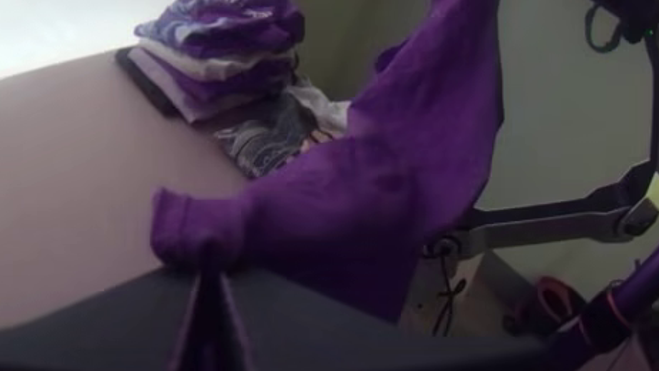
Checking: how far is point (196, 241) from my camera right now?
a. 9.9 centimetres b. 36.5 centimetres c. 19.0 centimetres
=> a.
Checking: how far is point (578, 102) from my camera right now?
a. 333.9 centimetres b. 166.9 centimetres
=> b.
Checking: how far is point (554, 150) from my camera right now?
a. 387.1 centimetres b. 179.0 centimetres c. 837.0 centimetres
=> b.
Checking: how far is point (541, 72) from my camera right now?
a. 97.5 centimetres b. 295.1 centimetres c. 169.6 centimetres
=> c.
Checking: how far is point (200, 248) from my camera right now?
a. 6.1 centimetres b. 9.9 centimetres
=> b.
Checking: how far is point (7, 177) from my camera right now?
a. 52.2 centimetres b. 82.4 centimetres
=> a.
